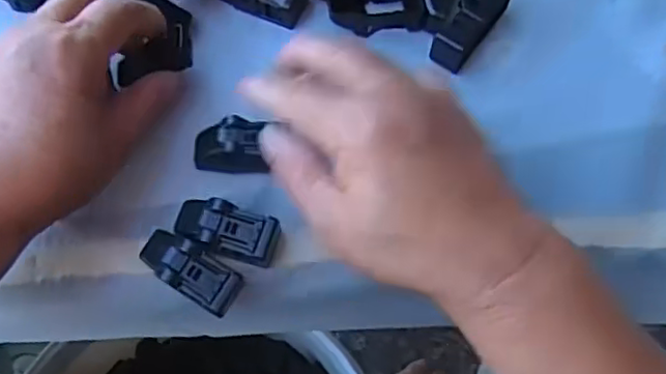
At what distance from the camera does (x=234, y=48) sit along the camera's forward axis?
365 millimetres

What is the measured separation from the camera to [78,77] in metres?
0.279

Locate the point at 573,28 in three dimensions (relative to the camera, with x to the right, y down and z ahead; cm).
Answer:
(12.6, -8.4, 38.0)

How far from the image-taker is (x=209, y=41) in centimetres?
36.4

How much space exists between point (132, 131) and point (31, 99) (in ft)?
0.181

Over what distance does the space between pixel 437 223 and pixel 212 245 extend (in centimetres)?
10.8

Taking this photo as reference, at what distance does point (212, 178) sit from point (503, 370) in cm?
16.2

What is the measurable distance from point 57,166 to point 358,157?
12.8 centimetres

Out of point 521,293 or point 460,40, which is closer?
point 521,293

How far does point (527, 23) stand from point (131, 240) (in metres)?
0.240

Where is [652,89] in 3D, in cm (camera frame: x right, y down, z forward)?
(16.0, -4.9, 36.5)

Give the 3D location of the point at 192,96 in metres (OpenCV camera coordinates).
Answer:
(-0.075, -0.047, 0.346)

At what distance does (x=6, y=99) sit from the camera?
272 mm

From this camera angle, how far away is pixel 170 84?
1.100 ft

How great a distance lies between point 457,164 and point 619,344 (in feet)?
0.286

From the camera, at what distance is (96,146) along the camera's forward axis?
29.2cm

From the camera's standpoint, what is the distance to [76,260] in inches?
12.39

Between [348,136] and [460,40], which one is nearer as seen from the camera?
[348,136]

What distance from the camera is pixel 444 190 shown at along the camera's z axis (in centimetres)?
26.0

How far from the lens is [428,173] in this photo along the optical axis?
10.21 inches
